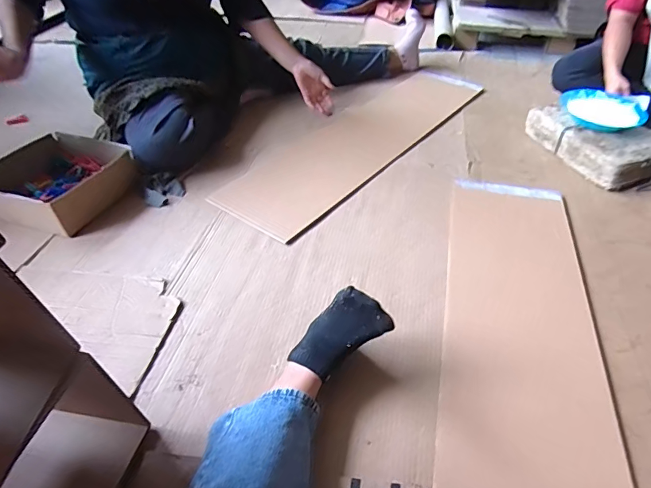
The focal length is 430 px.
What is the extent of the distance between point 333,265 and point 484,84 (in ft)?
3.111

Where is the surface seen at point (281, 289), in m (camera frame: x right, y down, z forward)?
(-0.079, 0.086, 0.812)

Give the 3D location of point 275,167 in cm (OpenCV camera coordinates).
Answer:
(-12.0, -19.1, 108.1)

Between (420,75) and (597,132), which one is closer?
(597,132)

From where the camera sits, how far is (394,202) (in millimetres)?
966

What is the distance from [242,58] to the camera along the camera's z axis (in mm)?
1329

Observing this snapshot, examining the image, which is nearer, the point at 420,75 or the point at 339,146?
the point at 339,146

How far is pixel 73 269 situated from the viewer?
0.860m

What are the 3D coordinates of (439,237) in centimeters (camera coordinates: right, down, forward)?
(24.0, -1.4, 87.0)

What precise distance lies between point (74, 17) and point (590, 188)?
1.410 meters

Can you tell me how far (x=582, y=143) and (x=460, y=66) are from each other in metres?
0.636

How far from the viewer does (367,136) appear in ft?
3.819

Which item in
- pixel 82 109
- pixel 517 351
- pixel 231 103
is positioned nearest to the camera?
pixel 517 351

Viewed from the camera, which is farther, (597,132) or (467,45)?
(467,45)

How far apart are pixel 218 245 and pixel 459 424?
1.879 ft

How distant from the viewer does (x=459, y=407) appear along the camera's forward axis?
2.020 feet

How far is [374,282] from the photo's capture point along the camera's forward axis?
81.1cm

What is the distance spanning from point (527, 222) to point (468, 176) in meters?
0.203

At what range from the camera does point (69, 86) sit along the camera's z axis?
4.462 feet

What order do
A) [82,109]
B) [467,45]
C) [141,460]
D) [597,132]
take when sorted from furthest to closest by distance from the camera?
[467,45] > [82,109] > [597,132] > [141,460]

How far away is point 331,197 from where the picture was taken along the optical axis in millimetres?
987

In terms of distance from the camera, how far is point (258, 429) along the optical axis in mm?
541

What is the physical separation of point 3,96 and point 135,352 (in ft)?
2.919
